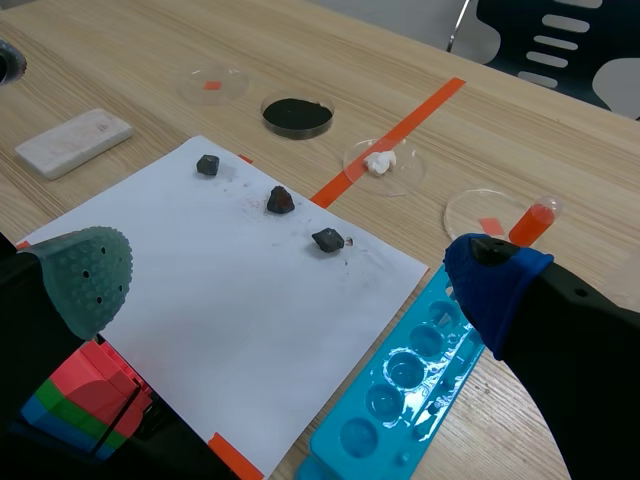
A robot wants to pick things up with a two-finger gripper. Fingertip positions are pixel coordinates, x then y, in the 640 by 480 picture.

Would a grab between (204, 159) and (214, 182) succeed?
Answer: Yes

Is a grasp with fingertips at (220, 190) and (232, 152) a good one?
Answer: No

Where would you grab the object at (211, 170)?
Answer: [[181, 174], [235, 163]]

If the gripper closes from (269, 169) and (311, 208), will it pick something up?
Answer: No

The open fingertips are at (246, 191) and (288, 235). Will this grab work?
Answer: No

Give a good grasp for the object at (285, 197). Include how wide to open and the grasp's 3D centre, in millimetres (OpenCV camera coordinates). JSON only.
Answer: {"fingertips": [[262, 215], [294, 195]], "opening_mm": 41, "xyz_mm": [-46, -32, 382]}

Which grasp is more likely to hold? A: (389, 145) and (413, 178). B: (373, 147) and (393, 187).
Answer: B

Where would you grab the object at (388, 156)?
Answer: [[373, 184], [381, 147]]

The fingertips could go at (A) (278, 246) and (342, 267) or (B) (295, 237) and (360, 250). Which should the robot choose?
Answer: B

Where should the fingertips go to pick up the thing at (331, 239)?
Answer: [[310, 255], [345, 234]]

